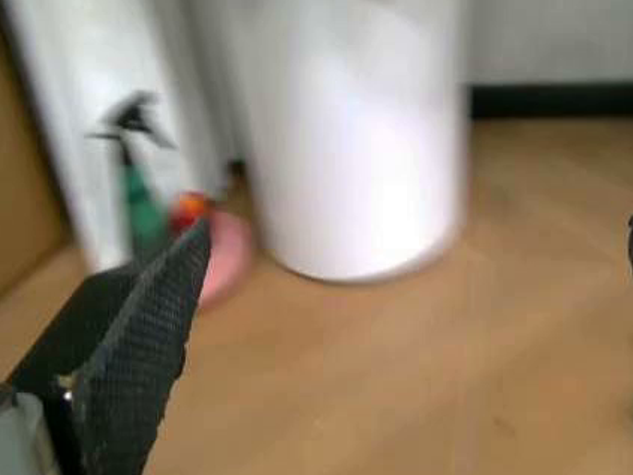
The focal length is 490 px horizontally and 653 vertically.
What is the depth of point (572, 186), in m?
0.852
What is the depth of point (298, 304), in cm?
72.0
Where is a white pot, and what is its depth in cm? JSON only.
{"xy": [338, 18], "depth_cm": 59.0}
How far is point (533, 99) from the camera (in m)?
1.067
